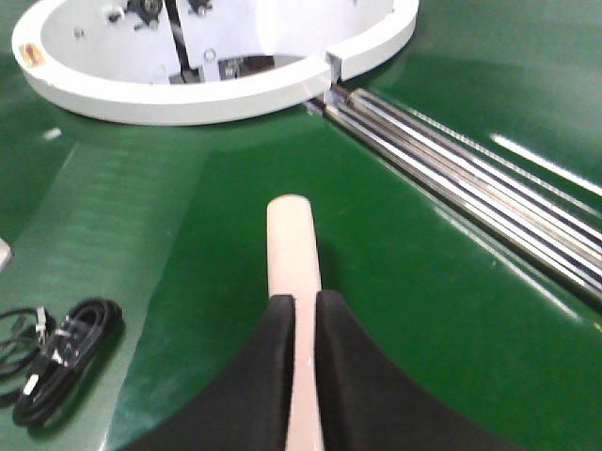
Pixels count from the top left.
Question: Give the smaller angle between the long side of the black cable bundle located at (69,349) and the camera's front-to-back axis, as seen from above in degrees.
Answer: 15

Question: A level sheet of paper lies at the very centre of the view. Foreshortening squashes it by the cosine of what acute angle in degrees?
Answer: 43

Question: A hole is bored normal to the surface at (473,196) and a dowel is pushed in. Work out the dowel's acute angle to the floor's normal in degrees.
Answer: 1

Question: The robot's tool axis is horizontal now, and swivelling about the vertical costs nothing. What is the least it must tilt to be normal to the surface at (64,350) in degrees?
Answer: 74

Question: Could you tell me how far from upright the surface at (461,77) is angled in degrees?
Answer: 90

